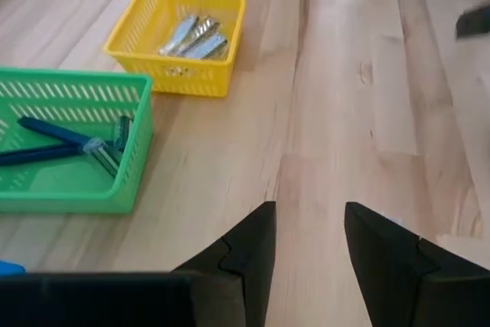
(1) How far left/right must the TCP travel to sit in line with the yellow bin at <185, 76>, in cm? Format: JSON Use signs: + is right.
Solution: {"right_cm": -10}
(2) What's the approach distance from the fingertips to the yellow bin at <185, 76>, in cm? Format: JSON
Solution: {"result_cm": 19}
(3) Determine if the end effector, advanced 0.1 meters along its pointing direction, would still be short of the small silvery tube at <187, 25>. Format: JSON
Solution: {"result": true}
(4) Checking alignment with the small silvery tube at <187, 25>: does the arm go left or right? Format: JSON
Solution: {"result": "left"}
